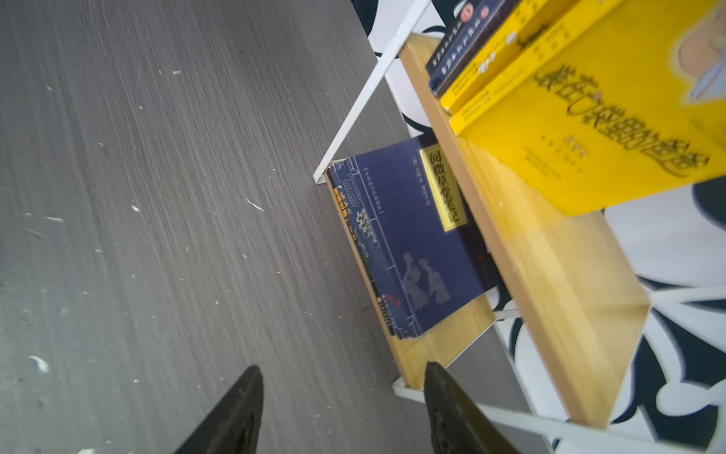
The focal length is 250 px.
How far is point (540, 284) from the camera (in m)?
0.18
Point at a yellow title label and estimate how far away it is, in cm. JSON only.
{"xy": [444, 188], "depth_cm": 30.3}
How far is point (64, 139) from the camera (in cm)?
25.0
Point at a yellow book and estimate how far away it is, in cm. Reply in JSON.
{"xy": [601, 115], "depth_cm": 15.5}
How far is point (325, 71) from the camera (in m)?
0.45
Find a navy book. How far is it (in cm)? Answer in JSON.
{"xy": [402, 204], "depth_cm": 28.9}
